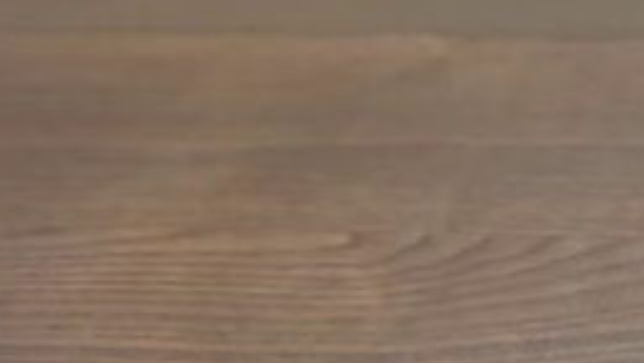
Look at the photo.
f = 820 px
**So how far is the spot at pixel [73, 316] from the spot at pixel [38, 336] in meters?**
0.016 m

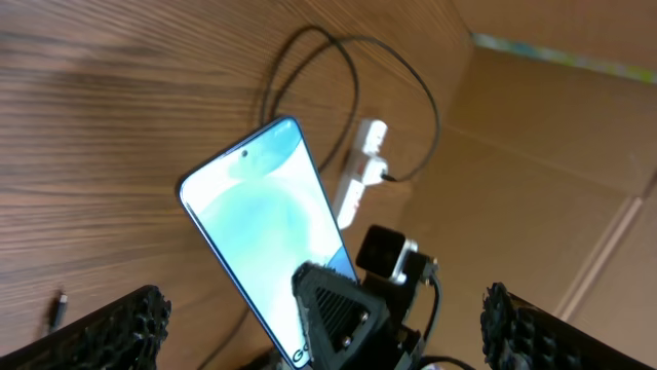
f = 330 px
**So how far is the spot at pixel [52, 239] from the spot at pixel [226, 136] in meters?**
0.176 m

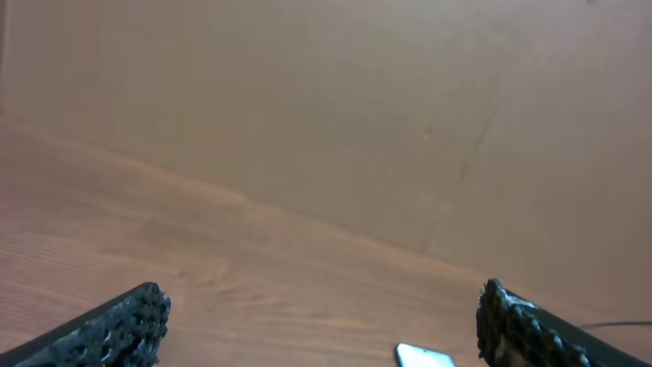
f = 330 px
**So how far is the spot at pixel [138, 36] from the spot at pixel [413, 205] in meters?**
0.568 m

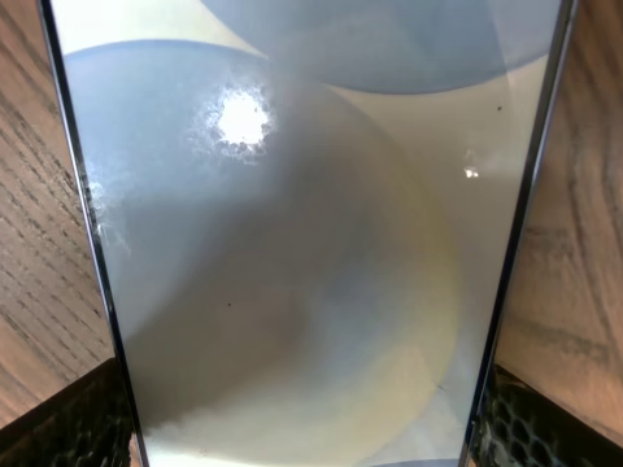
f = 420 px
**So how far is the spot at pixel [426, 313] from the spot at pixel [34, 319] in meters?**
0.092 m

